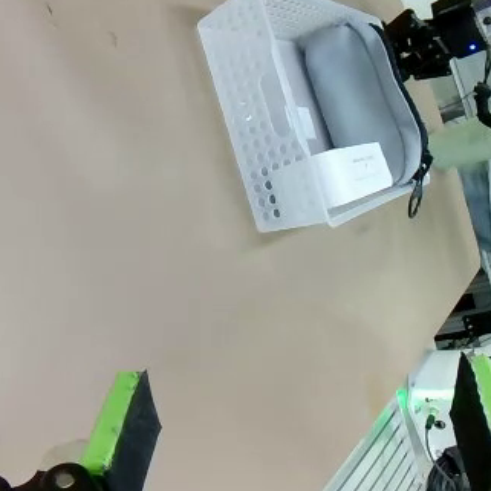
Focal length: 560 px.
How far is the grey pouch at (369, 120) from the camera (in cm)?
61.7
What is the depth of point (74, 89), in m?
0.346
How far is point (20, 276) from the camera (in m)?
0.284
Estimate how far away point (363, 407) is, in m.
0.545
